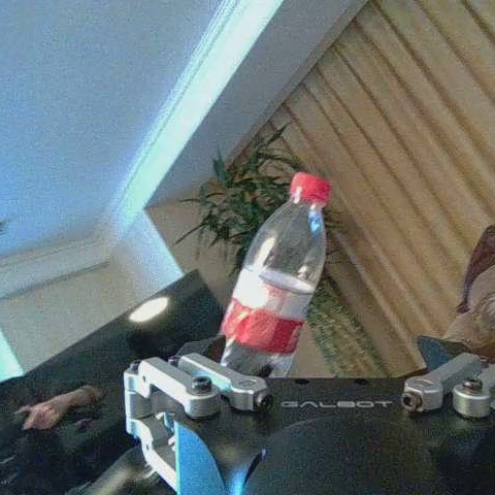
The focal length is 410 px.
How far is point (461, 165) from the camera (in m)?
2.347
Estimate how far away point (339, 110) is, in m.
2.707
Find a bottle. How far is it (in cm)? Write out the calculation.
Location: (285, 258)
Endpoints: (244, 263), (314, 286)
Apparent span = √((314 - 244)² + (286 - 263)²) = 74 px
Real span ≈ 6.1 cm
Distance from the camera = focal length × real span / apparent span = 410 × 6.1 / 74 = 33.8 cm
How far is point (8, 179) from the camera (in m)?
2.139
